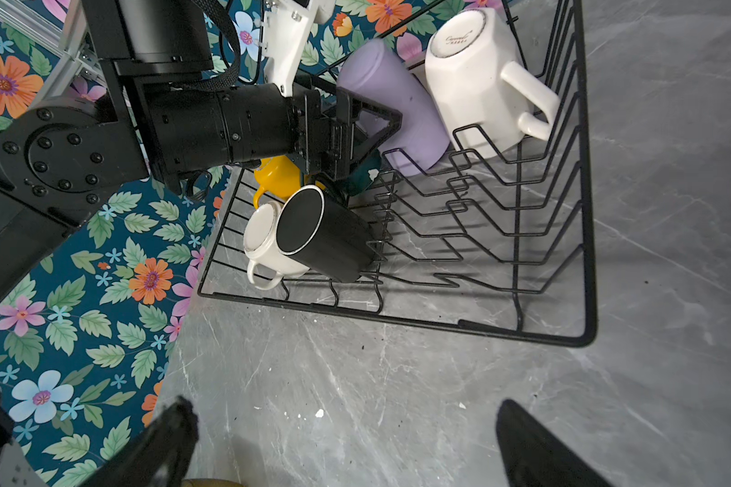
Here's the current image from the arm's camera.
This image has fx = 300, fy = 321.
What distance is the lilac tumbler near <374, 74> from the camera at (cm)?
28.9 cm

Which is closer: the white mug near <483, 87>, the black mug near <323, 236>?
the white mug

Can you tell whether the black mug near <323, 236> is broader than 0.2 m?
no

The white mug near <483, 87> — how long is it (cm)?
12.6 cm

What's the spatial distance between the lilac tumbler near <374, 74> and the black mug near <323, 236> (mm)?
154 mm

